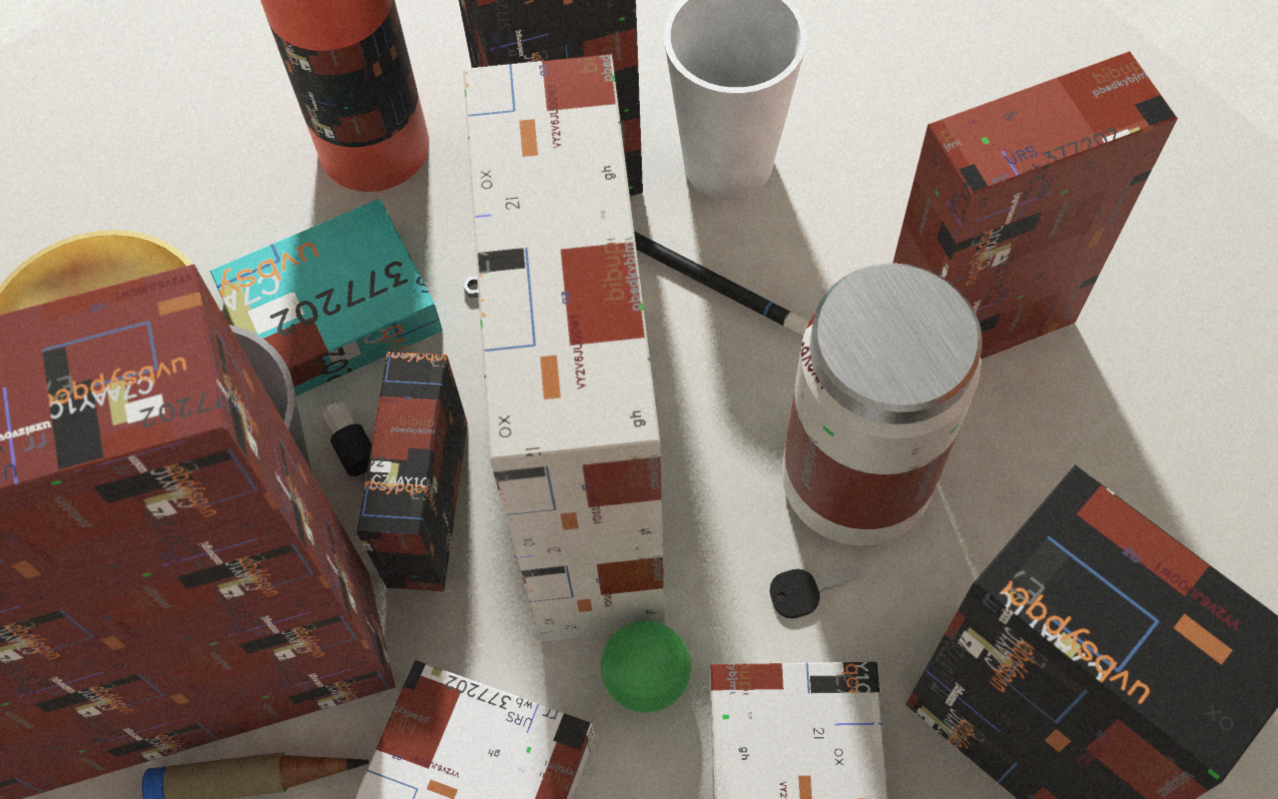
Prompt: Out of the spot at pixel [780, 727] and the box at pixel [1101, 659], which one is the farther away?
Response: the spot at pixel [780, 727]

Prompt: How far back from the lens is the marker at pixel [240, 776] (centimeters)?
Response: around 63.1 centimetres

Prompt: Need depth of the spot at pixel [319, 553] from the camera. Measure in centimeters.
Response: around 53.3 centimetres

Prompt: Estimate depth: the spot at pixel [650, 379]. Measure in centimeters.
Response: around 49.6 centimetres

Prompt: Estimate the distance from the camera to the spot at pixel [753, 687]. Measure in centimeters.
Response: around 63.2 centimetres

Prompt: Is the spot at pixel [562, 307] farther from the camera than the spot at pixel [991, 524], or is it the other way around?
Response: the spot at pixel [991, 524]

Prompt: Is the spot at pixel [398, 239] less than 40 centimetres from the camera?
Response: no

